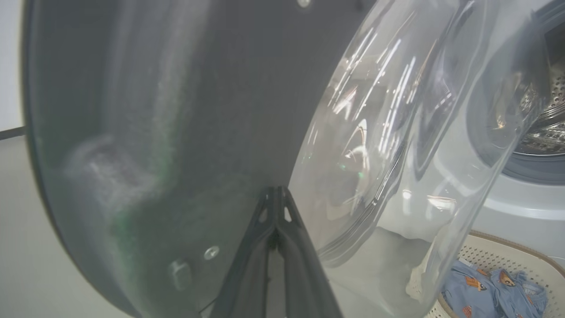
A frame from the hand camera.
What is the depth value of the point at (479, 268)? In cm, please. Format: JSON Answer: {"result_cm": 47.2}
How far is the point at (480, 225) to the point at (502, 216)? In cm, please. Format: JSON Answer: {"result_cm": 4.8}
Camera-to-point at (480, 246) range? In cm, please. Format: JSON Answer: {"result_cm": 46.2}
In this picture, how far from the camera is the point at (500, 218)? In cm, please. Format: JSON Answer: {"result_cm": 41.9}
Using depth, how far is the point at (500, 218) from the point at (516, 274)? In cm, please. Format: JSON Answer: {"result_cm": 15.4}
How far into the scene is the point at (519, 274), counting from the camera? In cm, please. Format: JSON Answer: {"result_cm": 43.9}
